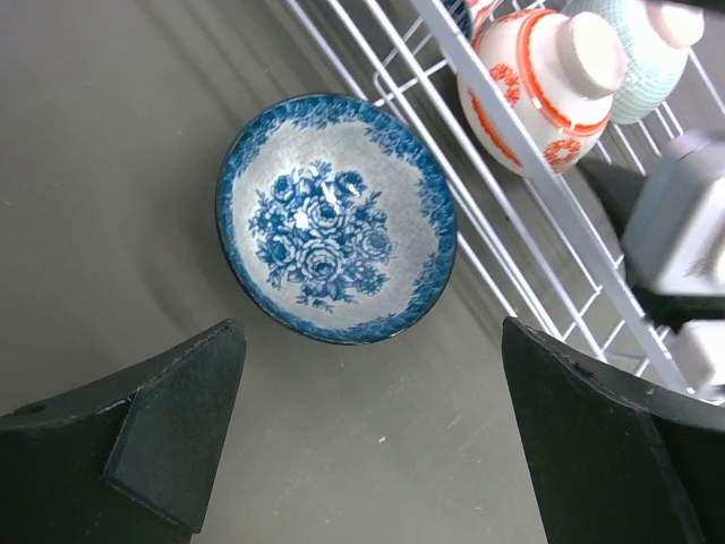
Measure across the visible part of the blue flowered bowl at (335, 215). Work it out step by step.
Physical size ≈ 11.8 cm
Edge pixels: (244, 128), (428, 311)
Size in the image = sqrt((428 - 244)^2 + (311 - 128)^2) = 260 px
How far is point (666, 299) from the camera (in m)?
0.131
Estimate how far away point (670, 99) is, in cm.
42.8
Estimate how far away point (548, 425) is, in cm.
10.9
